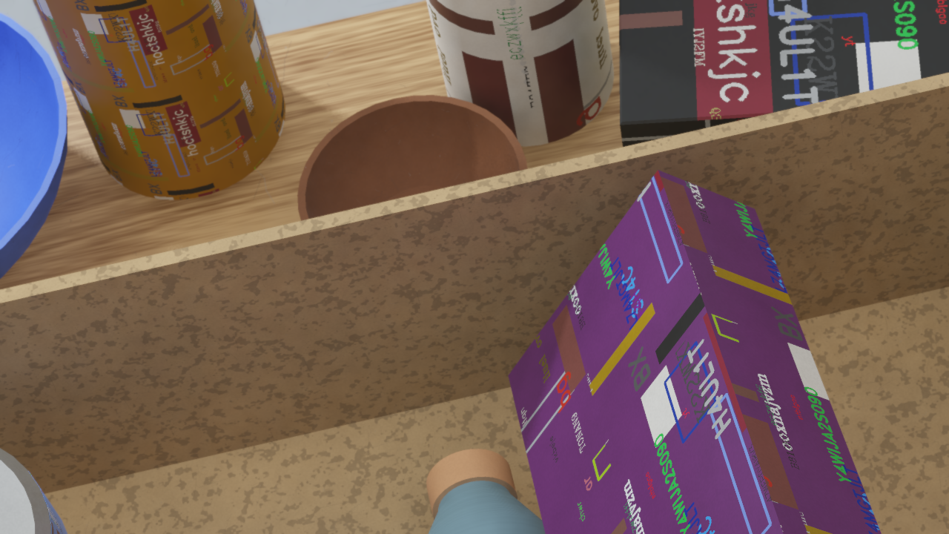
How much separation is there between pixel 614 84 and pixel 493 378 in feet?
0.498

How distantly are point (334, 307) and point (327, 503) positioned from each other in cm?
8.2

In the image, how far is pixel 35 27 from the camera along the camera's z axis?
76.63 inches

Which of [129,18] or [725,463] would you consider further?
[129,18]

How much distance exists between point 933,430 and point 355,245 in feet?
0.715

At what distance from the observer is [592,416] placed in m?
0.730

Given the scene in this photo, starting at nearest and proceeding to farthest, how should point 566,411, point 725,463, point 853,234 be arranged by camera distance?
1. point 725,463
2. point 566,411
3. point 853,234

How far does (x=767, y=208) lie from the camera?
2.644 feet

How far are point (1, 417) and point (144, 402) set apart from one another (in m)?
0.050

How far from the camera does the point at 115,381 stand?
0.817 meters

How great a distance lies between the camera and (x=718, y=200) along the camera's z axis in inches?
29.52

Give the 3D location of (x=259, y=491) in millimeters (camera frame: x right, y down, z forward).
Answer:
(-78, 81, 853)

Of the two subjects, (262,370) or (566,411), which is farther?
(262,370)

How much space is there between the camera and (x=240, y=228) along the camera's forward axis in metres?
0.928

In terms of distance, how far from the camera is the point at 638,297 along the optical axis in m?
0.728

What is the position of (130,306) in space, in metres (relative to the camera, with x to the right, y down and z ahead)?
(-0.115, 0.013, 0.785)

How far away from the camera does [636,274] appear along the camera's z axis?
28.89 inches

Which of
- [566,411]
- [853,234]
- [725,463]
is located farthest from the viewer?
[853,234]

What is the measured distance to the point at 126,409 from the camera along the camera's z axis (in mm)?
832

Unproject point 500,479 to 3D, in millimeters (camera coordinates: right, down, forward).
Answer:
(9, 73, 806)

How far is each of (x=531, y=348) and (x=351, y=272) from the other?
0.066 meters

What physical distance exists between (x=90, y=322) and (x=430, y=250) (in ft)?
0.381

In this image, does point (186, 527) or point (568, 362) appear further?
point (186, 527)
